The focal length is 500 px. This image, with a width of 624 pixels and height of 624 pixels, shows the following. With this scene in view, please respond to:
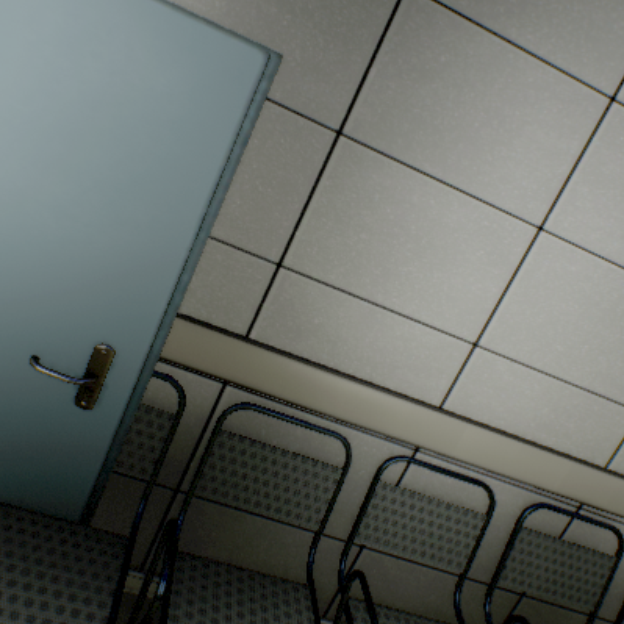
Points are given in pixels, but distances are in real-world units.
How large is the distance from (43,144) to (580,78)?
1711mm

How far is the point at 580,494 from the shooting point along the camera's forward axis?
2.23 meters

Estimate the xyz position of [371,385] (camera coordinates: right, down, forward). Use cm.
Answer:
(21, 26, 190)

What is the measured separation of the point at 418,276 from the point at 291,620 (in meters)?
1.22

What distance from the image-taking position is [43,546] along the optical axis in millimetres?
1566

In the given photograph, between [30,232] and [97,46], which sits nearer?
[97,46]

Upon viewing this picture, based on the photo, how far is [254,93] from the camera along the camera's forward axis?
131 cm

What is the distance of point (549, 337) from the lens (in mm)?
1988

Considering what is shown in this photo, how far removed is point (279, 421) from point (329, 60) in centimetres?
129

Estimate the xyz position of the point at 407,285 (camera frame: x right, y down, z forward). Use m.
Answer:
(0.34, -0.11, 1.82)

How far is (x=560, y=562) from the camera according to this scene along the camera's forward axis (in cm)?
229

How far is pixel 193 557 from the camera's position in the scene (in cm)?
179

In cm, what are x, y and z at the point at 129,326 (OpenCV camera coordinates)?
(-56, 4, 150)

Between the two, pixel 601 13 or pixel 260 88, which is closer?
pixel 260 88

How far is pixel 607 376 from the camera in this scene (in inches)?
82.4

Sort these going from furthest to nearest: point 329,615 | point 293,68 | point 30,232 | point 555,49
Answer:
point 329,615 > point 555,49 > point 293,68 > point 30,232

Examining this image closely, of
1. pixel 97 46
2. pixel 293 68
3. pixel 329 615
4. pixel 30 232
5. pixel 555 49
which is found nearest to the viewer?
pixel 97 46

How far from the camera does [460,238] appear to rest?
179 centimetres

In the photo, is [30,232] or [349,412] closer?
[30,232]

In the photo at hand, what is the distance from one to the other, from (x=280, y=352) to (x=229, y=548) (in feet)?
2.94

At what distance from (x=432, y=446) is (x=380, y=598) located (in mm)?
792

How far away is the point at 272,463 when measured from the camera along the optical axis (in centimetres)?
192

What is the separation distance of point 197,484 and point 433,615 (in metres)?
1.31
